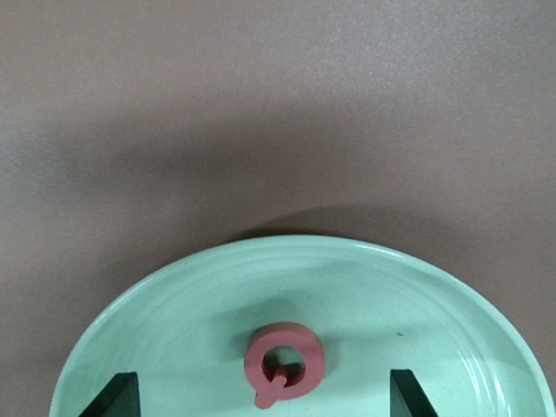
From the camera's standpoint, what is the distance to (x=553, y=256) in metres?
0.160

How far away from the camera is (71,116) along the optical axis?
0.524 feet

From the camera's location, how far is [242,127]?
0.156 meters

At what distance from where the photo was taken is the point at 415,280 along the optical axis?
0.501 ft

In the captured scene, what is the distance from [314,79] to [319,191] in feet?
0.132

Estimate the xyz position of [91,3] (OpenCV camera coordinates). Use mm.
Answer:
(-64, -70, 150)

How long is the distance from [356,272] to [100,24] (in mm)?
127

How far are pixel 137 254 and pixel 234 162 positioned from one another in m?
0.054

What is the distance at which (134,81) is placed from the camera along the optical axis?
155mm

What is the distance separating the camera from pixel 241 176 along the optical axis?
0.161 m

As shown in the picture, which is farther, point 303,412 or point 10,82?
point 303,412

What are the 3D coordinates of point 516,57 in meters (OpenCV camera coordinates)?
(0.082, -0.052, 0.145)

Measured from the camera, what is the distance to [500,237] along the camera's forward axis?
160 millimetres

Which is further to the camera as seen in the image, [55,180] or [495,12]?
[55,180]

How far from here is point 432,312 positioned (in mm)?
163

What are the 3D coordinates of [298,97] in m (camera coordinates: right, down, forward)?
(0.007, -0.040, 0.153)

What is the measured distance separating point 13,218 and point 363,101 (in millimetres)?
143

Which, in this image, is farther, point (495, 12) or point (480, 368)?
point (480, 368)

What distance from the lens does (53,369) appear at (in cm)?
18.7

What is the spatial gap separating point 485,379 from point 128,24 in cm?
19.1

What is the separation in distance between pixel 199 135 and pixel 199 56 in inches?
1.08
